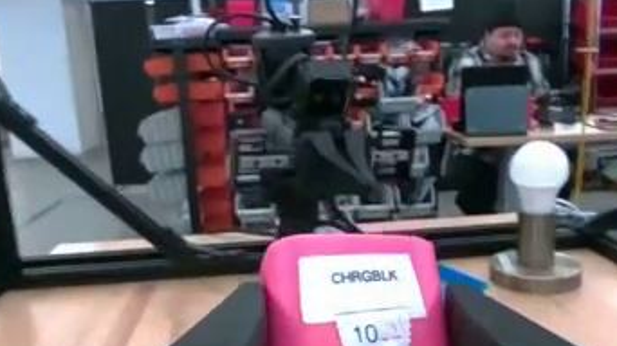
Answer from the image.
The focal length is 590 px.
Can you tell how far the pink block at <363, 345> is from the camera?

0.3ft

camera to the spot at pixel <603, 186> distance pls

11.5ft

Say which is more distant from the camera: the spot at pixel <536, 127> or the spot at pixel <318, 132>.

the spot at pixel <536, 127>

